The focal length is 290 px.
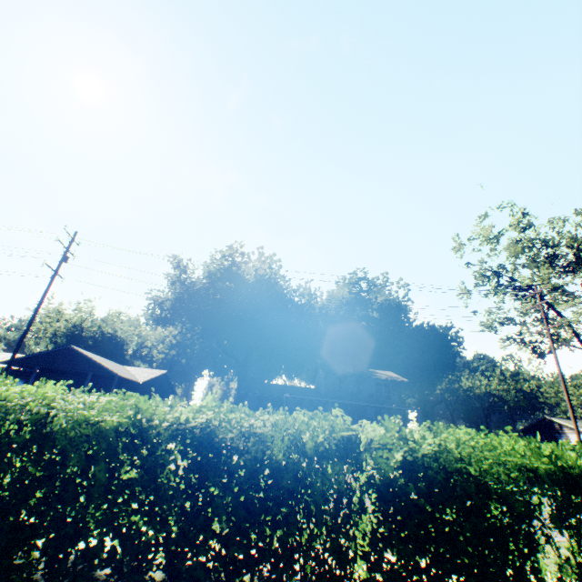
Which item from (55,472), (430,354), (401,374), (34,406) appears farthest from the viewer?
(401,374)

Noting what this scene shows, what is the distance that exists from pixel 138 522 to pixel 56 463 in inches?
44.1

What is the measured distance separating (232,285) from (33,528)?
47.7m

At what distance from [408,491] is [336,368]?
39.3m

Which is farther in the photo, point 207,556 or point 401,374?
point 401,374

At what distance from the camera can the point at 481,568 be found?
2.53m

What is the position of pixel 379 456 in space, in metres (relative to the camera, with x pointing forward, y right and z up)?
(3.18, 0.97, -1.81)

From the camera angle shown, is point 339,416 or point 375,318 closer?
point 339,416

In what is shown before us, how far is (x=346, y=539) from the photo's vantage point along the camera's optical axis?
2725 millimetres

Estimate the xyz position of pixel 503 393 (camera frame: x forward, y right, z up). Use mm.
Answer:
(66875, 48798, -23511)

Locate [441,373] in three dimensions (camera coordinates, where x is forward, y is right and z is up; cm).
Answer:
(5712, 2954, -1616)

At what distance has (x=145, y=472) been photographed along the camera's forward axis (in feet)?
9.21

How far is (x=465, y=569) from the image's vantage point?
8.22 feet

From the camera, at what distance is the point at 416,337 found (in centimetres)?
5838

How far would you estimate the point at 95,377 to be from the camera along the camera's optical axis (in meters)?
31.5

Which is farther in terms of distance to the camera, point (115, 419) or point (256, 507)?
point (115, 419)

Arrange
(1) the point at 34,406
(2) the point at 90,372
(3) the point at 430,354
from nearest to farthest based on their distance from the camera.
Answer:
1. (1) the point at 34,406
2. (2) the point at 90,372
3. (3) the point at 430,354

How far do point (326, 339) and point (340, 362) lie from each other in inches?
232

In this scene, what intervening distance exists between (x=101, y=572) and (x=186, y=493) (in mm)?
1448

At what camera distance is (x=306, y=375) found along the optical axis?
7550 cm

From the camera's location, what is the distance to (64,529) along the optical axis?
244cm

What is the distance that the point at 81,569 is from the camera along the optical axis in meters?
2.42

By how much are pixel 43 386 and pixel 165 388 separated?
39.9 metres
